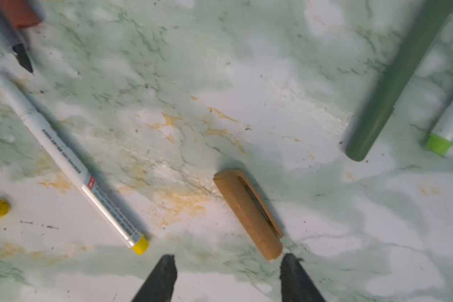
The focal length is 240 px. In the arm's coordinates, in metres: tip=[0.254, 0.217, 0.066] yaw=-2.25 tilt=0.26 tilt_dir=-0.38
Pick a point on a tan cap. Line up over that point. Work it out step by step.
Tan cap: pixel (248, 213)
Going straight down, the gripper lands at: (229, 206)
Offset right in the picture ≈ 0.011 m
Offset up in the picture ≈ -0.003 m
Picture right, in the arm's axes = (cos(yaw), sin(yaw)) = (cos(-2.25), sin(-2.25)) = (-0.628, -0.778)
Picture up, in the arm's axes = (-sin(yaw), cos(yaw)) = (0.778, -0.628)
Move = offset right × picture right + offset up × picture up = 0.011 × (-0.628, -0.778) + (-0.003) × (0.778, -0.628) = (-0.009, -0.007) m
New position = tip + move = (0.254, 0.217) + (-0.009, -0.007) = (0.245, 0.210) m
Length of the move = √((-0.009)² + (-0.007)²) = 0.011 m
Lined up before moving (within 0.02 m)? 0.011 < 0.02, so yes
